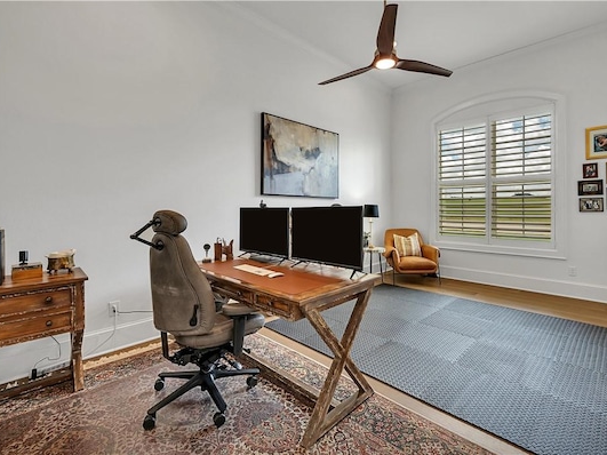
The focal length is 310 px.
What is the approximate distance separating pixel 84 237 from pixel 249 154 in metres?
1.85

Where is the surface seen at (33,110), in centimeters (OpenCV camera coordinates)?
(-200, -87, 243)

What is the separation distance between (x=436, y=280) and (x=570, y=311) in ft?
6.12

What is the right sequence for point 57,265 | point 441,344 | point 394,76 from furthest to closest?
1. point 394,76
2. point 441,344
3. point 57,265

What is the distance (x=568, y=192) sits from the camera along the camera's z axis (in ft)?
13.6

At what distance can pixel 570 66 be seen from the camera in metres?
4.06

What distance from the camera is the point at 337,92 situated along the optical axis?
16.2 feet

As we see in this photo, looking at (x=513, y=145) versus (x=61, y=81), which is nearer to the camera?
(x=61, y=81)

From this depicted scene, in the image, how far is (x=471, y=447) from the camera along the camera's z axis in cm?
159

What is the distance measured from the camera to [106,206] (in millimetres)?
2758

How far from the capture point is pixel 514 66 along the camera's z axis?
455 cm

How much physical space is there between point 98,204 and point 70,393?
1.43 metres

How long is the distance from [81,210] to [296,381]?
2.17 m

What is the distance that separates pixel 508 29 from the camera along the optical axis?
3.93 metres

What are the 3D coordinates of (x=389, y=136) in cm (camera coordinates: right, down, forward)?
(168, -176, 603)

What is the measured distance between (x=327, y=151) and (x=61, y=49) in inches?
124

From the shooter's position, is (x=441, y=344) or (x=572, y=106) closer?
(x=441, y=344)

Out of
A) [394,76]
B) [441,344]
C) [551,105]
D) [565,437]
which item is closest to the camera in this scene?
[565,437]

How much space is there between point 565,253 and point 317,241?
4029 mm

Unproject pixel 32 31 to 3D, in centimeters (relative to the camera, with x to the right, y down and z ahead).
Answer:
(-200, -145, 242)

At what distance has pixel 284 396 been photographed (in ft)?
6.82

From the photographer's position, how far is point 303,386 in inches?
81.8

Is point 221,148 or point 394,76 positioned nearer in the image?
point 221,148
